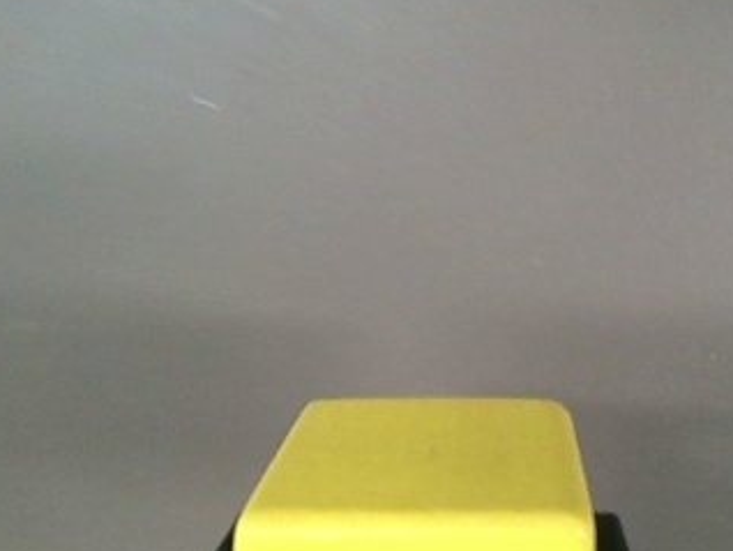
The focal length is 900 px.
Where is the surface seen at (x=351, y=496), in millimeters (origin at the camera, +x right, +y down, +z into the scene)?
(-2, 33, 137)

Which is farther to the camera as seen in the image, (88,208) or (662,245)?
(88,208)

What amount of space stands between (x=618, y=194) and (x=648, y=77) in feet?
0.121

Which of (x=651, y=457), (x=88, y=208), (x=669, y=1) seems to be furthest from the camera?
(x=88, y=208)

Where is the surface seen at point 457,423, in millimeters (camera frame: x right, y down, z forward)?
(17, 27, 166)

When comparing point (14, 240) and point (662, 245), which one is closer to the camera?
point (662, 245)

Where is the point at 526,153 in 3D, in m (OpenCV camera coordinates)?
(0.049, -0.038, 0.270)

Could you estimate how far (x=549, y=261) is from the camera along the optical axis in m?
0.274

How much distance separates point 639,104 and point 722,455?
0.114 m

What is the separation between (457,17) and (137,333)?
0.471ft

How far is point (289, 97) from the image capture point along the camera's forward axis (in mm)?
281

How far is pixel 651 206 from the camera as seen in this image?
26.5cm

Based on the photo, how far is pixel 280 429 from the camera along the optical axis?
0.298 metres

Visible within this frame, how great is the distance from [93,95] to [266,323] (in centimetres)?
9.0

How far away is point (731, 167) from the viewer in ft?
0.850

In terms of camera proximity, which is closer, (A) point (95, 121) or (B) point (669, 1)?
(B) point (669, 1)

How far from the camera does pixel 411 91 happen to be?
27.4 cm

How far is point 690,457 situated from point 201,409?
0.158 meters

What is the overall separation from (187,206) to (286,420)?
2.97 inches

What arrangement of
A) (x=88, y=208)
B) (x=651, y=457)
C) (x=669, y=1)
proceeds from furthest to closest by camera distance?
(x=88, y=208), (x=651, y=457), (x=669, y=1)

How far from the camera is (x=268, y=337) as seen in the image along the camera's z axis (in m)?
0.294

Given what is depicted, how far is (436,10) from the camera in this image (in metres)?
0.269

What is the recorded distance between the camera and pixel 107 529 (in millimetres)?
314
